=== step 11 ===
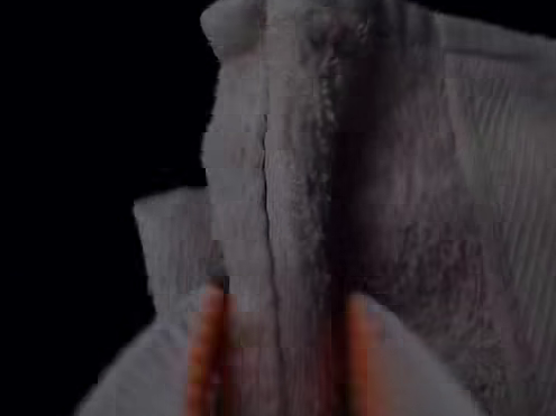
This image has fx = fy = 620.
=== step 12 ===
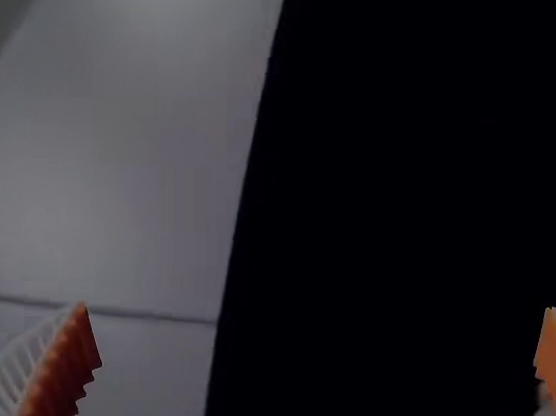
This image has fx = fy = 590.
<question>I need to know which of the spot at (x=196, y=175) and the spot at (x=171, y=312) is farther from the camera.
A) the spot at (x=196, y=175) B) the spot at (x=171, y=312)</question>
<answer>A</answer>
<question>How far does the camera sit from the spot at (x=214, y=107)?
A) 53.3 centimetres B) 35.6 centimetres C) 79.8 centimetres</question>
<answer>B</answer>
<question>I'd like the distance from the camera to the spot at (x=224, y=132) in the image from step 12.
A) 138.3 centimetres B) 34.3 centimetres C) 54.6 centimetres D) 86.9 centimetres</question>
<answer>B</answer>
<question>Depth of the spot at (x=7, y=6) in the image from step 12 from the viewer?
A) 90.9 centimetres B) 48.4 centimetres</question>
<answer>B</answer>
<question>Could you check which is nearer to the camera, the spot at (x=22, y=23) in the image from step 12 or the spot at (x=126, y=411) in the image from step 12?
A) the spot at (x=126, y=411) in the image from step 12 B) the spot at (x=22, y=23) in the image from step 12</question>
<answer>A</answer>
